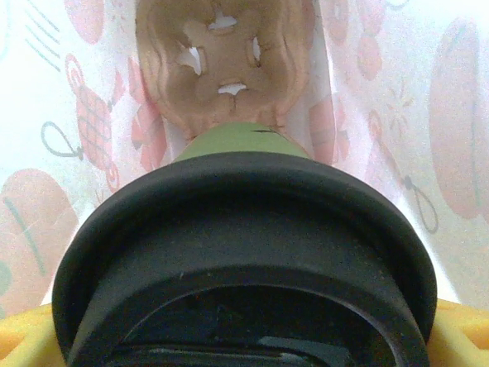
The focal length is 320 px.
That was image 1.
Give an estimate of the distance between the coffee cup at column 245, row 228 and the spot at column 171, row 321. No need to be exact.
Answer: 2 centimetres.
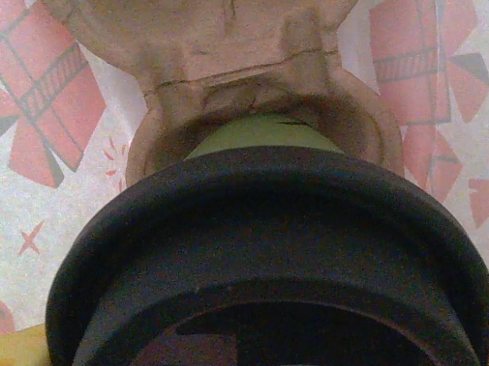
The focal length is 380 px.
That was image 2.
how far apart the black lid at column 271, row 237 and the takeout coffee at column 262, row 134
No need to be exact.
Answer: 6 centimetres.
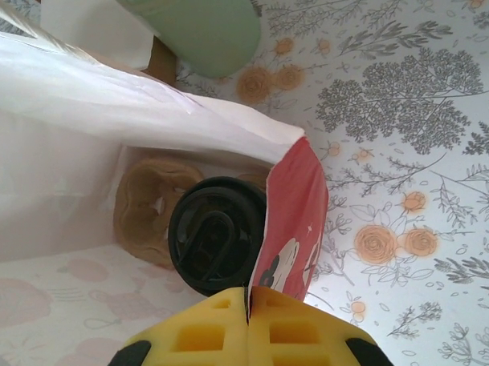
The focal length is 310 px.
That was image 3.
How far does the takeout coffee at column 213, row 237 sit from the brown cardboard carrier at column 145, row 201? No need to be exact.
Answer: 13 centimetres.
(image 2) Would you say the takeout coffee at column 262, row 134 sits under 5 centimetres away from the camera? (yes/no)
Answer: No.
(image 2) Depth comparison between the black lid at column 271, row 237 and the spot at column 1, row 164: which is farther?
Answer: The spot at column 1, row 164.
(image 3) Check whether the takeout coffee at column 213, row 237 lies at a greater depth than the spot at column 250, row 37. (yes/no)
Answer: No.
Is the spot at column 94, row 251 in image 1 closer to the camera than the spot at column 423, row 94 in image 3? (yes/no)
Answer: Yes.
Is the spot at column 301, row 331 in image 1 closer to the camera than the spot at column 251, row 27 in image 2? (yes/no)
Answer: Yes.
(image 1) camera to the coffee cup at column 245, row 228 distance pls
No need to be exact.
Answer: 5 centimetres.
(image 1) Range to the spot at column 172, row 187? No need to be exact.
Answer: 6 centimetres.
